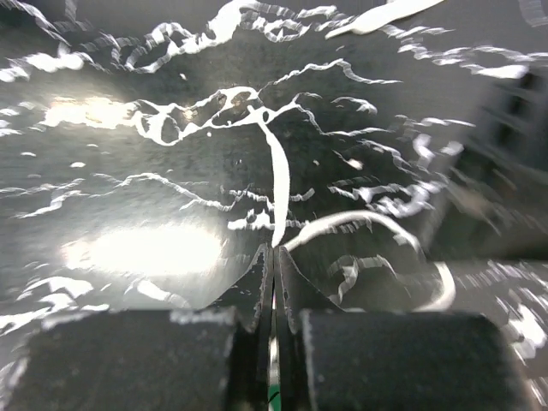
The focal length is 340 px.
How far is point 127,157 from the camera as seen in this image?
0.686 feet

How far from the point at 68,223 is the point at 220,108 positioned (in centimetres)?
12.0

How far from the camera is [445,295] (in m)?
0.23

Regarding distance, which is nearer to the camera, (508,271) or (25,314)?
(25,314)

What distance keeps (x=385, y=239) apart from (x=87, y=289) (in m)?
0.20

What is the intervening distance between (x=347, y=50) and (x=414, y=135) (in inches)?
2.83

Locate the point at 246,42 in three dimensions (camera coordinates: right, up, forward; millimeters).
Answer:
(-20, 106, 212)

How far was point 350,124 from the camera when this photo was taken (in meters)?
0.22

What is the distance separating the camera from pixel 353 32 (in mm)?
217

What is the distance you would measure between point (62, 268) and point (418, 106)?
9.96 inches

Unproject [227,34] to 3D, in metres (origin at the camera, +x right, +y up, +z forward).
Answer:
(-0.032, 0.110, 0.210)

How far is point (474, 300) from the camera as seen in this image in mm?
232

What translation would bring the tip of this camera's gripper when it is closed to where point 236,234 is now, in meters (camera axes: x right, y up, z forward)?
(-0.024, 0.003, 0.067)

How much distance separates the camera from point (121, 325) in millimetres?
34

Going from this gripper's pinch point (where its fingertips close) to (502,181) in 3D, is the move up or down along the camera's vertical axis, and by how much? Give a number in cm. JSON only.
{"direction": "up", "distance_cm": 2.8}

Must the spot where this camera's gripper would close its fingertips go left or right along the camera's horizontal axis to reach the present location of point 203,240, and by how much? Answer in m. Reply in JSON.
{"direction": "left", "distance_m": 0.046}

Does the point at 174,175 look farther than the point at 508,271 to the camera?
No

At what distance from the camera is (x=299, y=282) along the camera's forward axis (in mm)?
98

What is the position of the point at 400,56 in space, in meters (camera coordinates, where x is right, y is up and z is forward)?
(0.081, 0.100, 0.220)

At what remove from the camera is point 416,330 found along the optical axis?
3.3cm

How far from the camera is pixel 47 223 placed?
0.680 ft

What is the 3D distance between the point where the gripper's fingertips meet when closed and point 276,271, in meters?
0.04

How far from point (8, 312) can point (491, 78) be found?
0.35 metres

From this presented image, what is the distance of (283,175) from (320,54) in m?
0.08
